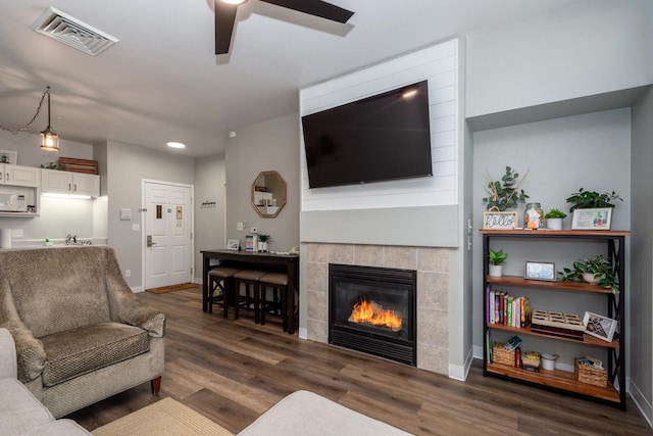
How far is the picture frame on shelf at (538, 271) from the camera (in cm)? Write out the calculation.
Opposite edges: (525, 270), (555, 272)
Real size ≈ 24.3 cm
Size in the image = √((555 - 525)² + (272 - 270)²) = 30 px
Focal length ≈ 310 px
Depth = focal length × real size / size in the image = 310 × 24.3 / 30 = 251.1 cm
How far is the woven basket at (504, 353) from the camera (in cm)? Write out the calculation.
Opposite edges: (501, 343), (501, 364)
Real size ≈ 17.2 cm
Size in the image = 364 - 343 = 21 px
Depth = focal length × real size / size in the image = 310 × 17.2 / 21 = 253.9 cm
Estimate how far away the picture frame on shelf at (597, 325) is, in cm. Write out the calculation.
Opposite edges: (582, 321), (615, 331)
Real size ≈ 24.1 cm
Size in the image = √((615 - 582)² + (331 - 321)²) = 34 px
Depth = focal length × real size / size in the image = 310 × 24.1 / 34 = 219.7 cm
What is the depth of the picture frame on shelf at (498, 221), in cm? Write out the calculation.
Opposite edges: (482, 220), (518, 220)
Real size ≈ 28.2 cm
Size in the image = 518 - 482 = 36 px
Depth = focal length × real size / size in the image = 310 × 28.2 / 36 = 242.8 cm
